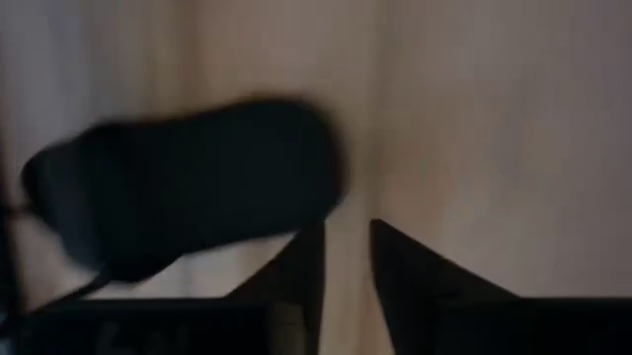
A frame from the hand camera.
Q1. I need the depth offset of the surface at column 110, row 233 relative to the surface at column 487, row 169, please.
A1. 0.037 meters

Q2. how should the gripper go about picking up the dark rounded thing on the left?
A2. line the fingers up with its narrower sides and close gently, keeping clear of the thin dark cord-like bit near it.

Q3. I want to know how far the spot located at column 188, row 187 is from the camera.
A3. 0.202 meters

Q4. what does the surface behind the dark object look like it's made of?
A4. light brown wood

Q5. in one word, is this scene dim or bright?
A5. dim

Q6. Checking: how far is the surface at column 517, row 165 from my camera right now?
A6. 0.162 meters

